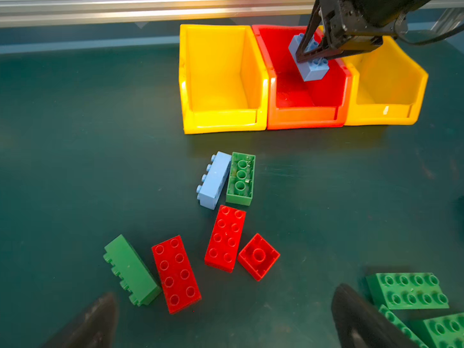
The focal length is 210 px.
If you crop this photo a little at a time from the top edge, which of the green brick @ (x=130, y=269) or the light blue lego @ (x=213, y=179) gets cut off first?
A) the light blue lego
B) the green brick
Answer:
A
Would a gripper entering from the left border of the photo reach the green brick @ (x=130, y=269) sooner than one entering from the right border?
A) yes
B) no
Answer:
A
